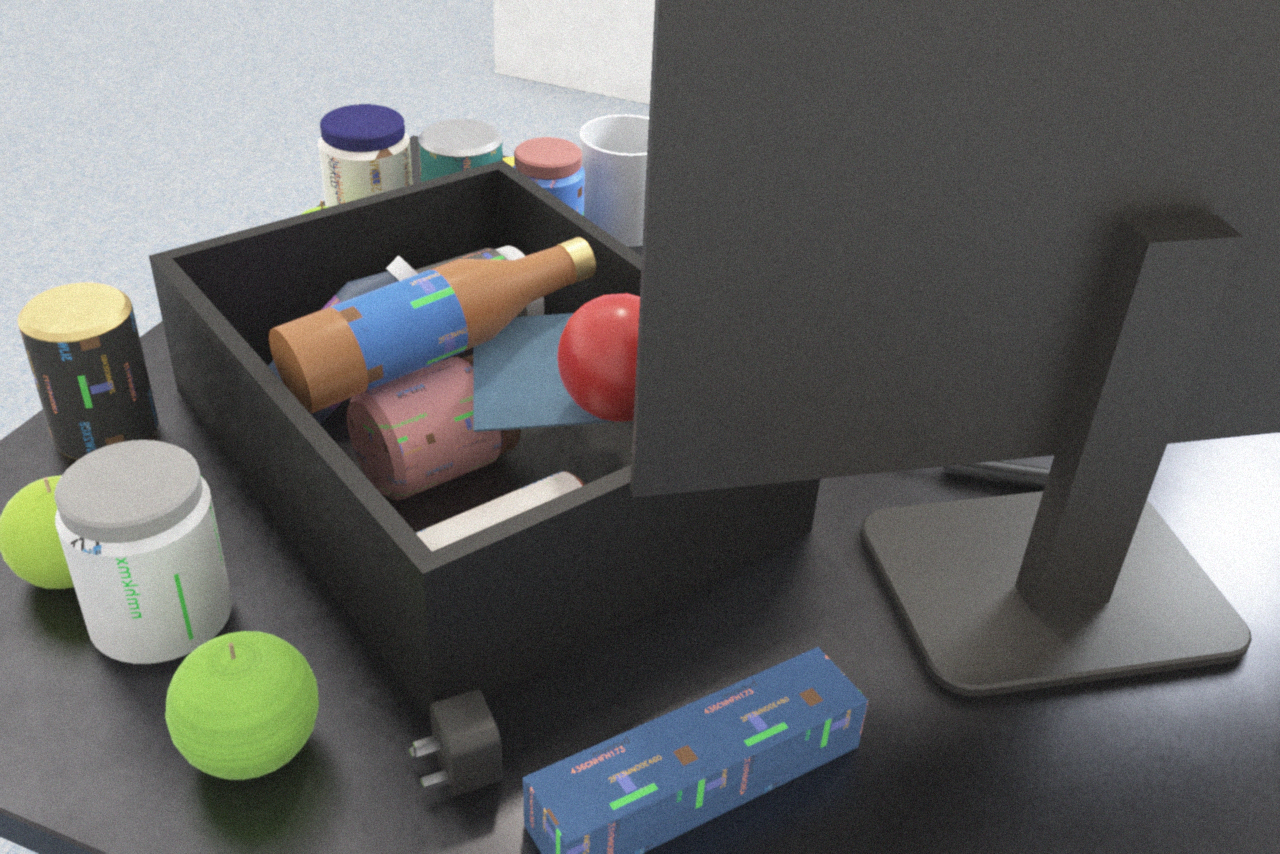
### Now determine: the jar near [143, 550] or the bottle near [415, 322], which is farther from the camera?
bottle

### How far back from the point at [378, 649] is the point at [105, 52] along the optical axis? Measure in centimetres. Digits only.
302

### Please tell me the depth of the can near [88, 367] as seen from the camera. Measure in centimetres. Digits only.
87

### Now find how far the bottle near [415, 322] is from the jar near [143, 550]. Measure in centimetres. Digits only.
23

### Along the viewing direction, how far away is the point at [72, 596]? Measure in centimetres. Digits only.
82

